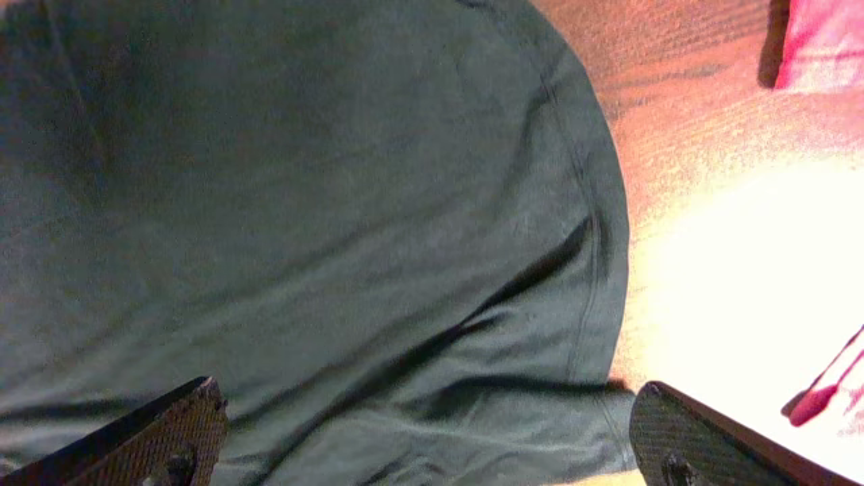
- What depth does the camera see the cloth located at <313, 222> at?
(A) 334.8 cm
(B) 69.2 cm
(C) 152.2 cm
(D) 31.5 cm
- D
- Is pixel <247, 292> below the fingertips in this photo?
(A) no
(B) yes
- A
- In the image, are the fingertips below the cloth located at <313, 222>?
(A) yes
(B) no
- A
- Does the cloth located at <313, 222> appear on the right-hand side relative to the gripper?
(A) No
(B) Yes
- A
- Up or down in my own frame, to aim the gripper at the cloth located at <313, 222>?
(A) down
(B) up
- A
